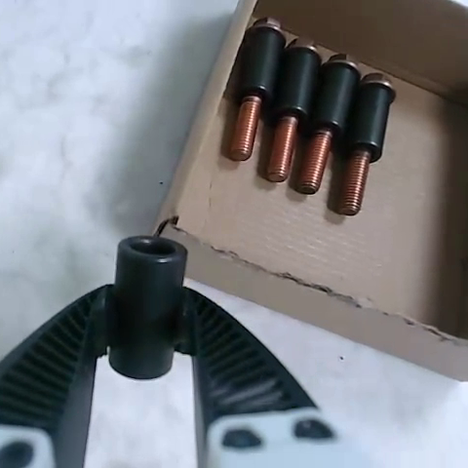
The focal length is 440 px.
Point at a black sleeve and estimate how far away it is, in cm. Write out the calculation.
Position in the image: (142, 341)
Opposite edges: (140, 379), (149, 236)
Apparent span = √((149 − 140)² + (379 − 236)²) = 143 px
Real span ≈ 4.2 cm
Depth = focal length × real span ÷ apparent span = 440 × 4.2 ÷ 143 = 12.9 cm
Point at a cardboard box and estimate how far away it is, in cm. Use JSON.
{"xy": [286, 282], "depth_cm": 14.6}
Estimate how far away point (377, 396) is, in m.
0.180
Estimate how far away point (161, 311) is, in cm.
12.2
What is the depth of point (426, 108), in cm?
23.3
